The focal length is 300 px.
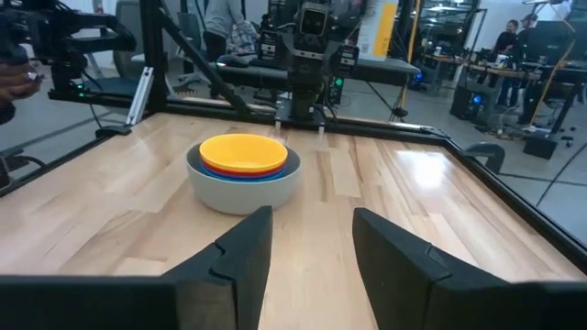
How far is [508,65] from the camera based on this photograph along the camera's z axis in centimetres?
377.5

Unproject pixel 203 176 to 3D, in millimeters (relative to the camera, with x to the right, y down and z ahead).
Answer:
(-104, 11, 353)

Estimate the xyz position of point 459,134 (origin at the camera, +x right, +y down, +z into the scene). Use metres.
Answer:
(2.106, -0.409, 3.678)

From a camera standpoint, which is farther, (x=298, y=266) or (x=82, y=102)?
(x=82, y=102)

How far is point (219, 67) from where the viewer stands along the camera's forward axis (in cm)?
111.5

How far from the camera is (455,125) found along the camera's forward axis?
404.7 centimetres

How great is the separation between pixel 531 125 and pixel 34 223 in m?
4.698

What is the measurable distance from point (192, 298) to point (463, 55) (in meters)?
5.241

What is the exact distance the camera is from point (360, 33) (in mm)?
1045

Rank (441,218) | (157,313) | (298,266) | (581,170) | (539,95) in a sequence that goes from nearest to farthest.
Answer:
(157,313) → (298,266) → (441,218) → (581,170) → (539,95)

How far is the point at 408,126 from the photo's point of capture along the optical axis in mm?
801

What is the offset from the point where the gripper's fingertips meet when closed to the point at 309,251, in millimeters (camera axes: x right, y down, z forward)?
(11, 79, 233)

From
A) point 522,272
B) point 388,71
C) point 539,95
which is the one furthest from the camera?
point 539,95

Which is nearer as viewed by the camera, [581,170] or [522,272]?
[522,272]

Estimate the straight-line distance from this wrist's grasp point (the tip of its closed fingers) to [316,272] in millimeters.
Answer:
224

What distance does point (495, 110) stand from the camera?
389.1 centimetres

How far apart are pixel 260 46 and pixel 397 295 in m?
0.538

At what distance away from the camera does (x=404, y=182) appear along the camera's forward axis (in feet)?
1.741

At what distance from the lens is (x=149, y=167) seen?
1.578 feet

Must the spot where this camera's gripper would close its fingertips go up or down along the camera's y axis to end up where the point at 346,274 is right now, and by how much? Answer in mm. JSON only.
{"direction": "down", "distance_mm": 96}

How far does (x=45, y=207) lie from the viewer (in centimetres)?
36.1

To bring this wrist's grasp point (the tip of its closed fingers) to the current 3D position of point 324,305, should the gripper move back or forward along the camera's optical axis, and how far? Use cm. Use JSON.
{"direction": "forward", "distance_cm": 16.8}

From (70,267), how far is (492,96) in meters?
4.668

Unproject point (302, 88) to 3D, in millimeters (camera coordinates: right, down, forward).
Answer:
(27, -188, 709)

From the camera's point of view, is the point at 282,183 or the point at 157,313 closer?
the point at 157,313

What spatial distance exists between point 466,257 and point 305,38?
0.430 meters

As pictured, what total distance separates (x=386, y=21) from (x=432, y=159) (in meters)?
0.591
